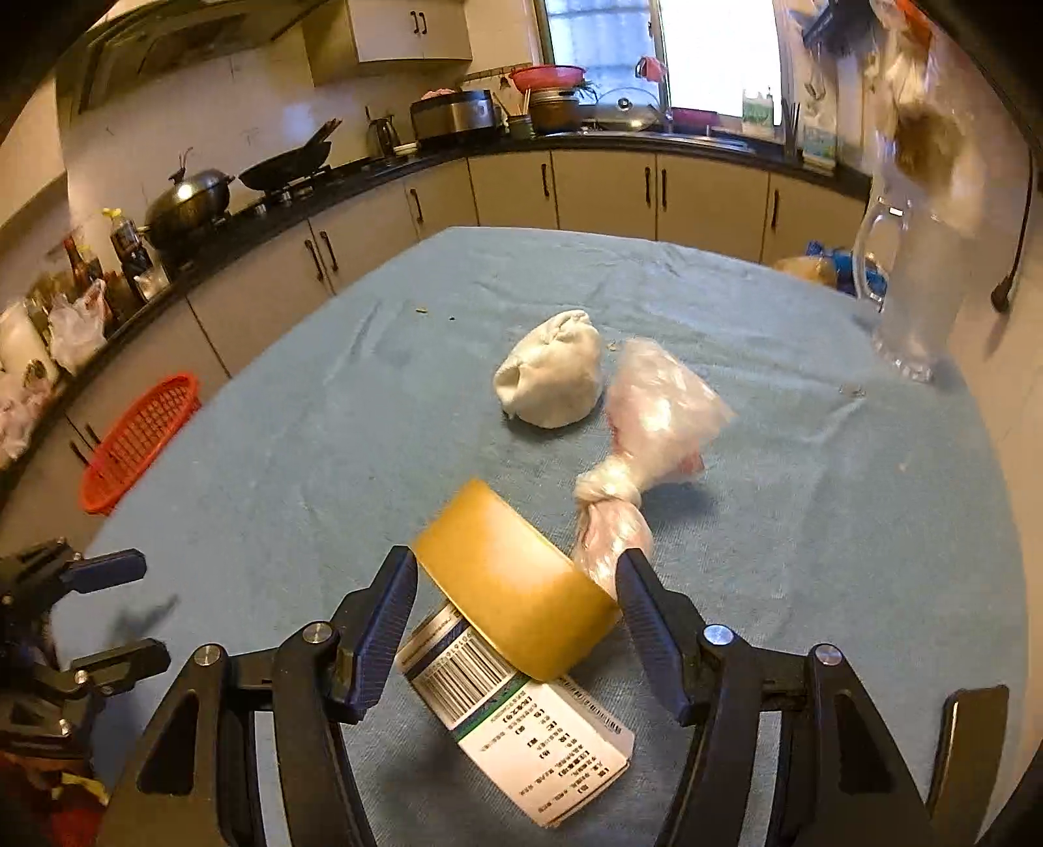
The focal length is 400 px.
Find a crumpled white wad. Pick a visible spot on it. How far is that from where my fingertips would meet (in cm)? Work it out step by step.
Where the fingertips would meet: pixel (516, 558), depth ≈ 12.9 cm
Crumpled white wad: pixel (555, 378), depth ≈ 19.7 cm
Forward = object depth - fingertip depth = 19.7 - 12.9 = 6.8 cm
Right of the fingertips ≈ 2.0 cm
Down from the fingertips ≈ -7.2 cm
Total distance = sqrt(forward^2 + right^2 + down^2) = sqrt(6.8^2 + 2.0^2 + (-7.2)^2) = 10.1 cm
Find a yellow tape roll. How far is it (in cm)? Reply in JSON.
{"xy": [515, 579], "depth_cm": 11.0}
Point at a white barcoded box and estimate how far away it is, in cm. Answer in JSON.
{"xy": [521, 729], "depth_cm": 9.7}
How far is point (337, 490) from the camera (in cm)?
21.1
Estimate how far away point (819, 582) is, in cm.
13.8
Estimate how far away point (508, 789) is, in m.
0.083
